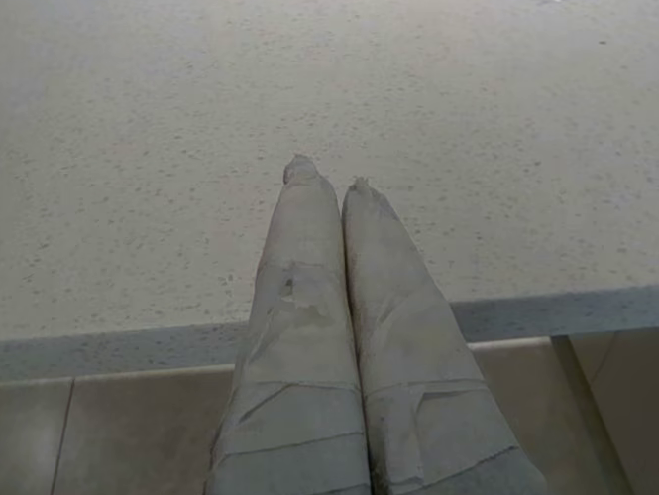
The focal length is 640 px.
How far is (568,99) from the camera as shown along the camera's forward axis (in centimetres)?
42.2

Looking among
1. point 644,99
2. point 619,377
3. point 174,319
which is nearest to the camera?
point 174,319

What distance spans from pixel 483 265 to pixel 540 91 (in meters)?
0.16

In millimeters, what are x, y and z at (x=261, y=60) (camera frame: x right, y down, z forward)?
(-51, -137, 466)

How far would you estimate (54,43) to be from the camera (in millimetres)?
494

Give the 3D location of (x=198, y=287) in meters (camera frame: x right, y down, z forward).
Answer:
(-0.068, 0.020, 0.325)

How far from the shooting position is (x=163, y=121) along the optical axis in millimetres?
421

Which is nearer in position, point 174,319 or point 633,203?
point 174,319

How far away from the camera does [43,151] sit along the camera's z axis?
40.2cm

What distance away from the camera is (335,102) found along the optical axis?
0.43 meters

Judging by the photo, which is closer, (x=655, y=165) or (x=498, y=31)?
(x=655, y=165)

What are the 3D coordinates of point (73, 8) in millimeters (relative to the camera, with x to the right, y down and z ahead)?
(-219, -204, 531)

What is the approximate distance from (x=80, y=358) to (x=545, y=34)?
38.8 cm

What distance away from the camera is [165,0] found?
0.54 m

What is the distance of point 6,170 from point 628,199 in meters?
0.37

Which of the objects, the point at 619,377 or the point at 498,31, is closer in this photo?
the point at 498,31

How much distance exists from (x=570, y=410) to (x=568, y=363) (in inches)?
3.91

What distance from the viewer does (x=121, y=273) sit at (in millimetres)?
332

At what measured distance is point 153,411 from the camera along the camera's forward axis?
1.28 m

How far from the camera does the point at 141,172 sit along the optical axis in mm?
386

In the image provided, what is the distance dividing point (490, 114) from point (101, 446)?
43.10 inches

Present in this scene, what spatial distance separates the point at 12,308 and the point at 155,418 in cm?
102.0

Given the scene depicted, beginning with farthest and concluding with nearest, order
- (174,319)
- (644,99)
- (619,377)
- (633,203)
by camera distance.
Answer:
(619,377)
(644,99)
(633,203)
(174,319)
